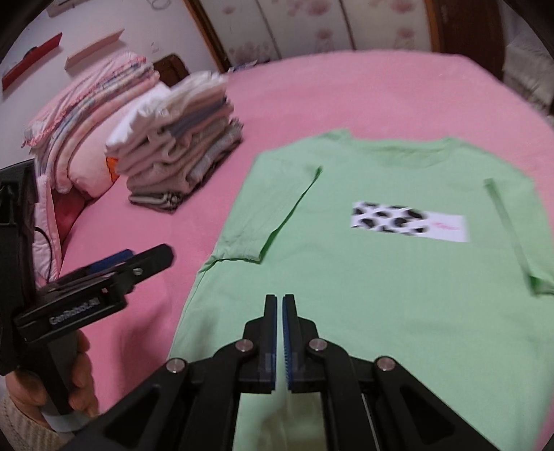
From the camera, how far is the light green T-shirt at (385, 283) in centimeters? Answer: 18.6
Which one is closer up, the spot at pixel (143, 126) or the spot at pixel (228, 117)? Answer: spot at pixel (143, 126)
How far is the spot at pixel (143, 126) located from the spot at pixel (276, 138) in centimeters? Answer: 25.9
How far back from the lens is the spot at pixel (437, 118) in centimeters? Answer: 31.8
Looking at this photo, what's the depth of the spot at pixel (276, 138) in centimeters? Answer: 42.6
How far does the spot at pixel (335, 156) lie from the point of view of this shot in centimeters? Answer: 31.7
